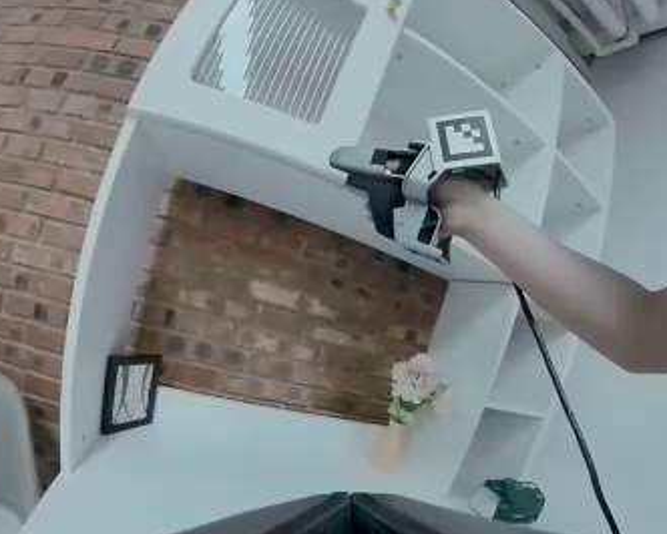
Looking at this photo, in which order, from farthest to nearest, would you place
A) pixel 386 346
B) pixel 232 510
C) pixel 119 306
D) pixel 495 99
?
pixel 386 346 → pixel 495 99 → pixel 119 306 → pixel 232 510

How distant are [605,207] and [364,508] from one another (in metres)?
0.980

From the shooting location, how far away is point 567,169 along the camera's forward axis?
24.38 inches

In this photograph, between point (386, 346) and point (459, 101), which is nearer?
point (459, 101)

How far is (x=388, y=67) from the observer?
0.572 meters

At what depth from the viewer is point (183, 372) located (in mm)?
640

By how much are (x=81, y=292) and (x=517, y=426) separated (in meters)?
0.973

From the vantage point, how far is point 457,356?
2.106ft

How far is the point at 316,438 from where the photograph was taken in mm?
637

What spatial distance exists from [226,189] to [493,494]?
2.816 ft

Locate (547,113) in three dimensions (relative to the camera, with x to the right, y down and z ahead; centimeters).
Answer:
(48.9, -39.2, 62.2)

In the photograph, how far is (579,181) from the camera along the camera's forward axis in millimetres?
632

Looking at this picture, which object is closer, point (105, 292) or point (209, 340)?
point (105, 292)

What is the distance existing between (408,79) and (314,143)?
329 millimetres

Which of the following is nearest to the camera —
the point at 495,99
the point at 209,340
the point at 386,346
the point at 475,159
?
the point at 475,159

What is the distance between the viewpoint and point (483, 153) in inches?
11.20

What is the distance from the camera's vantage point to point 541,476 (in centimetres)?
68.1

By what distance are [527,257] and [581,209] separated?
0.679 metres

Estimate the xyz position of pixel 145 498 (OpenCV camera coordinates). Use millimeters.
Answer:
(-287, 320, 320)

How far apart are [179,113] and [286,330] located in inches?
19.90

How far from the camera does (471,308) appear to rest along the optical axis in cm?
66.4

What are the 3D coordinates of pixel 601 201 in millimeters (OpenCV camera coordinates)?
(712, -219, 672)

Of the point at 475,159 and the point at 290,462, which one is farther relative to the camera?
the point at 290,462
